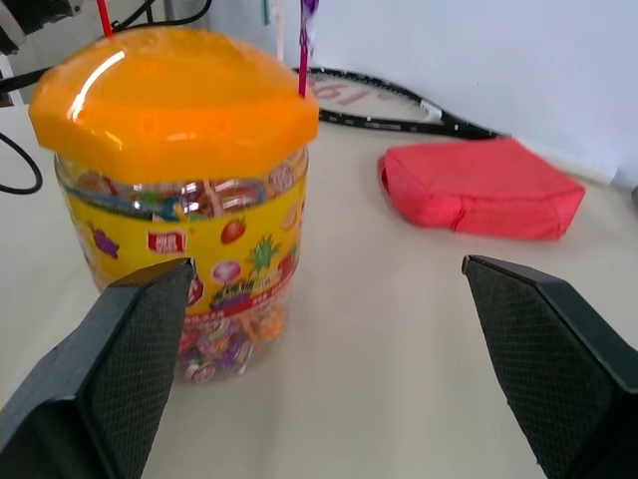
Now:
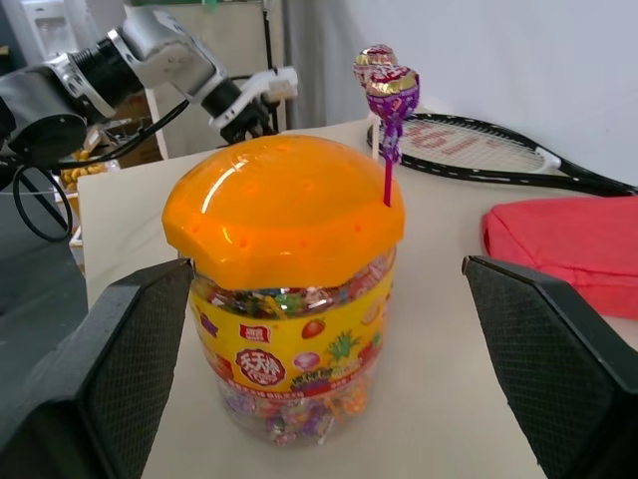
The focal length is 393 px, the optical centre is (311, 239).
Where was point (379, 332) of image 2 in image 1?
[296, 243]
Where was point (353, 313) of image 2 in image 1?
[274, 216]
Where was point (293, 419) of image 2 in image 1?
[212, 348]
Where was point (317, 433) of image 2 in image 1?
[237, 362]
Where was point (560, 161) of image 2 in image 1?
[441, 112]
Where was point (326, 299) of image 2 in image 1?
[244, 199]
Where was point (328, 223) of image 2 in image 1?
[245, 106]
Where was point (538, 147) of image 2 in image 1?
[423, 100]
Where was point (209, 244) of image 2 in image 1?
[104, 129]
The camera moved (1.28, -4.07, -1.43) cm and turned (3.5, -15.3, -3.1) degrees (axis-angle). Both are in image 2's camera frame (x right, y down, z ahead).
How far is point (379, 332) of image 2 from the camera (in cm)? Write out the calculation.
Match in image 1: (296, 243)
Lens distortion: small
Without the rotation = (296, 243) rotated by (-3.5, 15.3, 3.1) degrees = (402, 270)
Disparity in y = 270 − 332 = -62 px
Pixels from centre = 270 − 239 = 31 px
Depth = (focal length × move down − pixels from centre × move ahead) / disparity = (393 × (-4.07) − 31 × (-1.43)) / (-62) = (-1599.51 − (-44.33)) / (-62) = -1555.18 / (-62) = 25.1 cm
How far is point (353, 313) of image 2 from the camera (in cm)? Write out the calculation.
Match in image 1: (274, 216)
Lens distortion: small
Without the rotation = (274, 216) rotated by (-3.5, 15.3, 3.1) degrees = (380, 241)
Disparity in y = 241 − 313 = -72 px
Pixels from centre = 241 − 239 = 2 px
Depth = (focal length × move down − pixels from centre × move ahead) / disparity = (393 × (-4.07) − 2 × (-1.43)) / (-72) = (-1599.51 − (-2.86)) / (-72) = -1596.65 / (-72) = 22.2 cm
